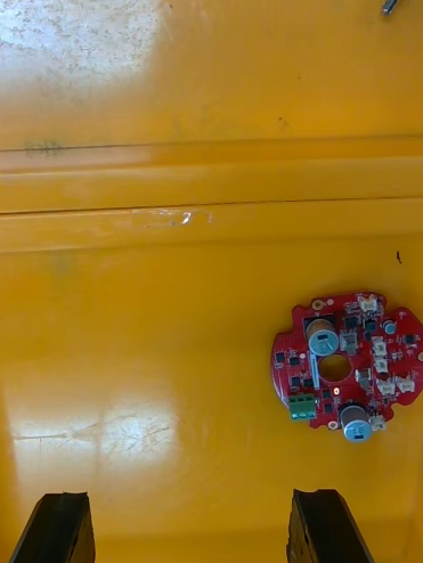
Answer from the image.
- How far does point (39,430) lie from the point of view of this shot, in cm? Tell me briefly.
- The range from the camera to point (39,430) is 27.8 cm.
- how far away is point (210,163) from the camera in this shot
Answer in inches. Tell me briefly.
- Seen from the camera, point (210,163) lies at a depth of 6.6 in.
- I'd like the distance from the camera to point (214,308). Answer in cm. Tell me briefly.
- Relative to the camera, point (214,308) sits at a depth of 25.8 cm.
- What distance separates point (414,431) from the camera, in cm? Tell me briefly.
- From where the picture was taken, point (414,431) is about 29.7 cm away.
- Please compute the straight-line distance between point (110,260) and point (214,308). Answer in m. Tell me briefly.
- As the crow flies, point (110,260) to point (214,308) is 0.065 m.
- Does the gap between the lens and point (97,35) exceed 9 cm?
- yes
